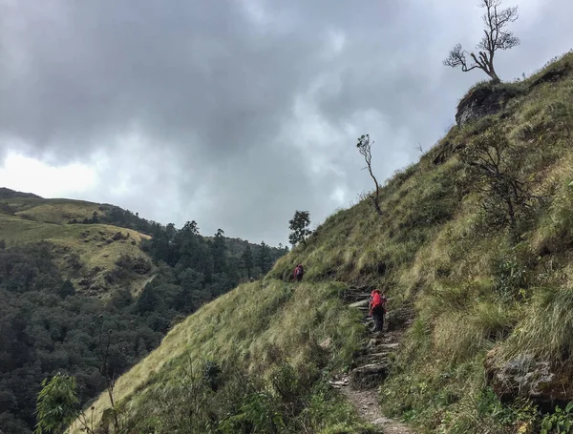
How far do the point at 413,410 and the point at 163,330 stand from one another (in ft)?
247

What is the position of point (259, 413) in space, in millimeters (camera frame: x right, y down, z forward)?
(-359, 2596, 5117)

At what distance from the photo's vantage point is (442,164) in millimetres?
18547

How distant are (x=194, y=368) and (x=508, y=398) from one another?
12.4m

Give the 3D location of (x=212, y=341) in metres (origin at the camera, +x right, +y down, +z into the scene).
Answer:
(-3.16, 5.34, 16.56)

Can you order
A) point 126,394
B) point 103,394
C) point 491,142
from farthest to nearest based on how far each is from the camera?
1. point 103,394
2. point 126,394
3. point 491,142

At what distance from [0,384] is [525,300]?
70896 mm

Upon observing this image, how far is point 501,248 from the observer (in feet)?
27.3

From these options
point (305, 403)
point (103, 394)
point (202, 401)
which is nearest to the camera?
point (202, 401)

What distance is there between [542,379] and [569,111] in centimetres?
1266

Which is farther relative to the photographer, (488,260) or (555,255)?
(488,260)

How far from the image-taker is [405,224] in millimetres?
15375

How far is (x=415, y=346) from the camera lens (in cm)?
775

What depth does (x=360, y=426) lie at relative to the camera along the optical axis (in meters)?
5.46

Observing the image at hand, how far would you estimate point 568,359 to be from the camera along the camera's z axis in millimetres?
4059

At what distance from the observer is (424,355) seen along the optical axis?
7230mm

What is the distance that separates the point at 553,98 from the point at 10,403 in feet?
223

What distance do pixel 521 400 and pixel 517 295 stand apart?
98.4 inches

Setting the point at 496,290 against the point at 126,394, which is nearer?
the point at 496,290

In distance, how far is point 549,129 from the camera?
13188 millimetres

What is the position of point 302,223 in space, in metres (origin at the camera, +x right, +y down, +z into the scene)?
(1.04, 0.44, 25.48)

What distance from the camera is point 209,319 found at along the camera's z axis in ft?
65.5

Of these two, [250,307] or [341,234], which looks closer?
[250,307]
